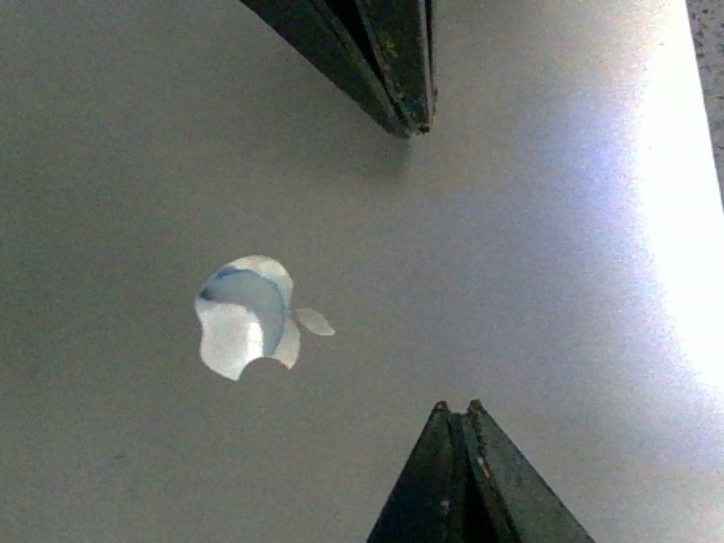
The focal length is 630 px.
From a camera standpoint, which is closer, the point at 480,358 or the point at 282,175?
the point at 480,358

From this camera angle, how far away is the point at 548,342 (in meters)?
0.119

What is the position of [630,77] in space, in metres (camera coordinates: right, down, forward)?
(0.053, -0.038, 0.122)

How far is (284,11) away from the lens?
0.093m

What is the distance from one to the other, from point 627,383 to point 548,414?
0.016 m

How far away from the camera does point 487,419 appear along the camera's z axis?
90 millimetres

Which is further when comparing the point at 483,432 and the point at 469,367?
the point at 469,367

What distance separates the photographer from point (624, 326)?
11.7cm

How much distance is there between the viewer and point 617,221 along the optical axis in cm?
11.9

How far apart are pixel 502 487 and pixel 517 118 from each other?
0.076 meters

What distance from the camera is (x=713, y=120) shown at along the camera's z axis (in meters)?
0.121

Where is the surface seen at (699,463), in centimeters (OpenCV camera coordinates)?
(6.4, 3.6, 11.4)

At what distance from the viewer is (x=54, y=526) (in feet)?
0.627

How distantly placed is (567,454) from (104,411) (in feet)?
0.432

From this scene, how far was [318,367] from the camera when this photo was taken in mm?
146

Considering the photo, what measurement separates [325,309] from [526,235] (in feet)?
0.162

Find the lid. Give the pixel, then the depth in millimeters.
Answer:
(126, 504), 176 millimeters

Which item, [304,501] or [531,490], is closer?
[531,490]
